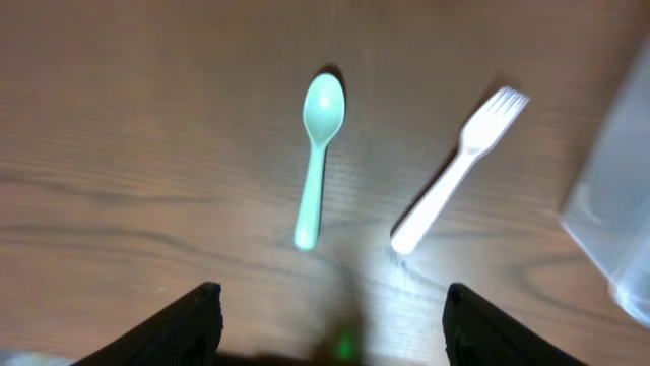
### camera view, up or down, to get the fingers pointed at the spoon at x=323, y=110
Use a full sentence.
In the gripper's camera frame, the direction toward the spoon at x=323, y=110 is up.

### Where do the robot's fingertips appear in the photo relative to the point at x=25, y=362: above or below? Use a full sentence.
In the photo, the robot's fingertips are above the point at x=25, y=362.

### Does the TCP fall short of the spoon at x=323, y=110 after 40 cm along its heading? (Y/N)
N

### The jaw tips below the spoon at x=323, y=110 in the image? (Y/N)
Y.

